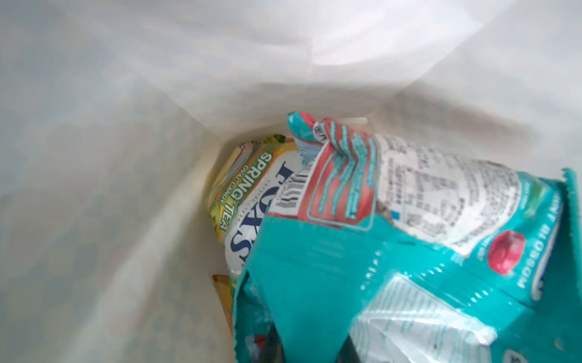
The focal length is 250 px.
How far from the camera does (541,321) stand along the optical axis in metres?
0.088

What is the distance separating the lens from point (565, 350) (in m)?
0.083

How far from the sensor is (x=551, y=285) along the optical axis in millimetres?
86

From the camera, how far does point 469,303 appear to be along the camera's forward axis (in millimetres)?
88

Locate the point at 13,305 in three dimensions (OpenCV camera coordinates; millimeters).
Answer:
(-94, 40, 92)

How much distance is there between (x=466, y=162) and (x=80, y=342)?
0.175 m

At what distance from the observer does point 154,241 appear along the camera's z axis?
16.9 centimetres

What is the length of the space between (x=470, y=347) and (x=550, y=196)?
0.061m

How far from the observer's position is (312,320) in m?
0.072

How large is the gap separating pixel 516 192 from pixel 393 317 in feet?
0.199

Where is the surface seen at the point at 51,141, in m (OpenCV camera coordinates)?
(-0.077, -0.012, 0.087)

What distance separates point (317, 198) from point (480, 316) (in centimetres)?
7.6

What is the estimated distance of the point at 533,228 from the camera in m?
0.084

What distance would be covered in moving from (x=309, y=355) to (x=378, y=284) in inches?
1.11

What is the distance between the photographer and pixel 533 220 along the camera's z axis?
8.4 cm

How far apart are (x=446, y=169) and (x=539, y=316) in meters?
0.067

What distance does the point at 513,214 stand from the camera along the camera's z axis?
8.3 cm

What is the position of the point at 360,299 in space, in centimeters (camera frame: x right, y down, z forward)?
(2.1, 3.3, 7.3)
